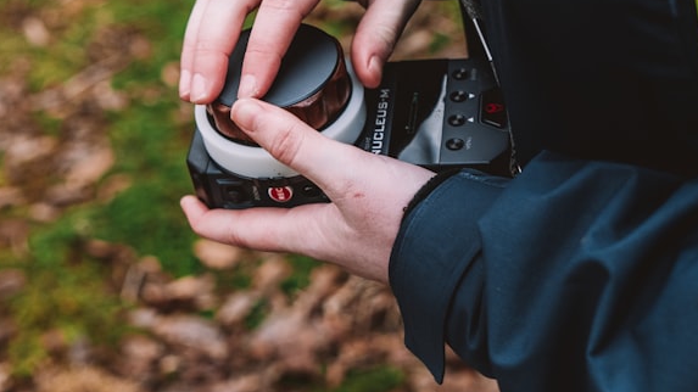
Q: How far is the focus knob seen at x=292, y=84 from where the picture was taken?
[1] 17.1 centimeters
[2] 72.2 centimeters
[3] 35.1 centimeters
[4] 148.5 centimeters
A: 2
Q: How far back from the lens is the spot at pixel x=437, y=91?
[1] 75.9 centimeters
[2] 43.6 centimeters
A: 1
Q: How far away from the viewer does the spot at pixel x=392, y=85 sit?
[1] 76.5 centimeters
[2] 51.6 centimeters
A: 1
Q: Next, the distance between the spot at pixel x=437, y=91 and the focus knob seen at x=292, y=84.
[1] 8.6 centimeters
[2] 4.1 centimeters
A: 1
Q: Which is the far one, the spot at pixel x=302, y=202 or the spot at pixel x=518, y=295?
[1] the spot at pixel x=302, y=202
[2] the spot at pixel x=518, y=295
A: 1
